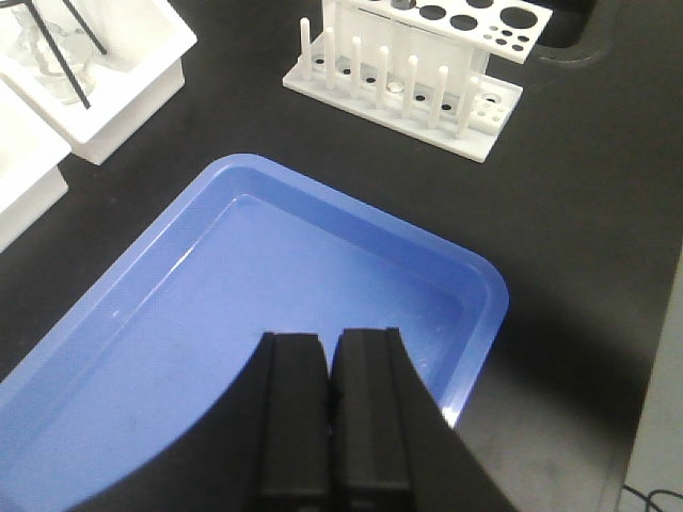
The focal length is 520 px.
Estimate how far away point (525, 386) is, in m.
0.361
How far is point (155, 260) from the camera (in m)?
0.401
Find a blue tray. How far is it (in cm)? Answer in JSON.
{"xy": [259, 250], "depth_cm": 42.5}
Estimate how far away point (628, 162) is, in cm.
46.7
